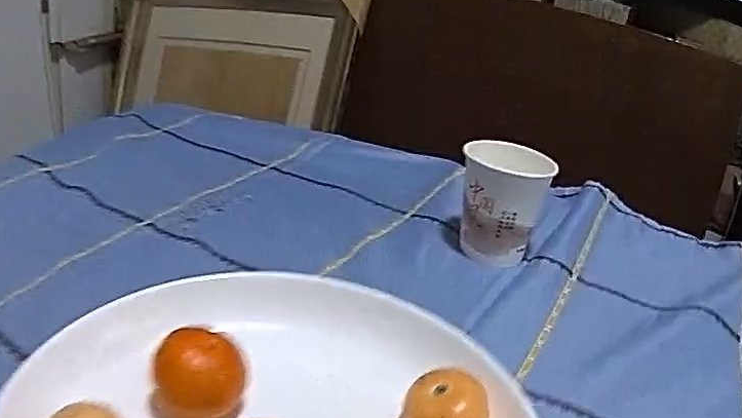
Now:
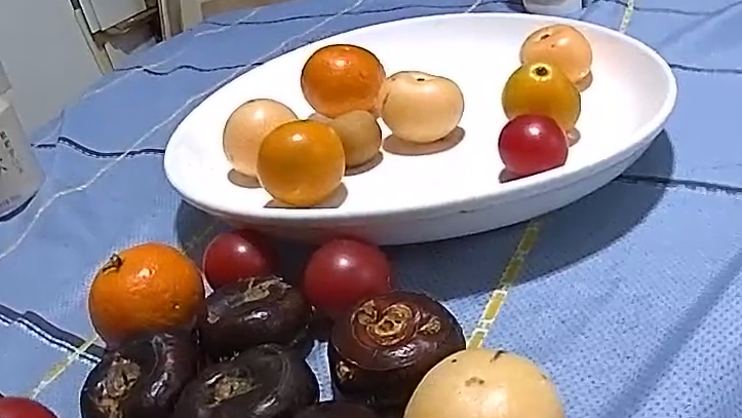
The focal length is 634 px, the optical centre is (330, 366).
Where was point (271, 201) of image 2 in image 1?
out of view
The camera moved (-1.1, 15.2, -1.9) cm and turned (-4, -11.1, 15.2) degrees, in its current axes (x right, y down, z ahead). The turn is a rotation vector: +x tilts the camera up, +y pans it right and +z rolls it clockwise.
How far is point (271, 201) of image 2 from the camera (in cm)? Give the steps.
Same point in image 1: out of view, so can't triangulate
Depth by eye ≈ 28.7 cm
